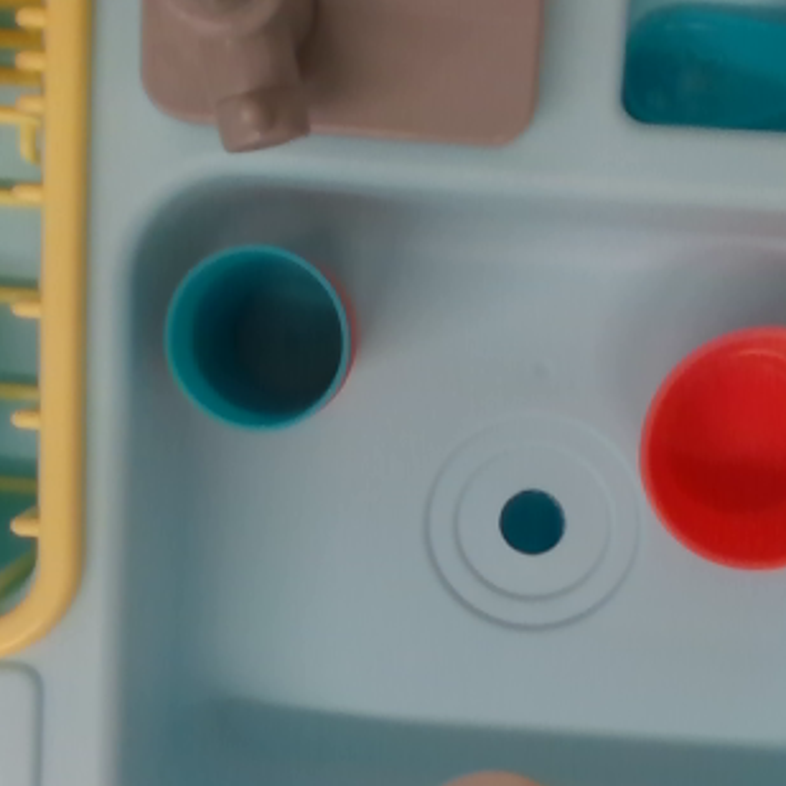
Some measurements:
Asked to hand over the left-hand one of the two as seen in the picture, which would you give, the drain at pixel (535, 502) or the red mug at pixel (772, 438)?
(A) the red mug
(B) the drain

(B) the drain

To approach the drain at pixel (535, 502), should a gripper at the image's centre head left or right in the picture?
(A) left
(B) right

(B) right

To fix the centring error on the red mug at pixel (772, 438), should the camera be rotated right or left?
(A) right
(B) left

(A) right

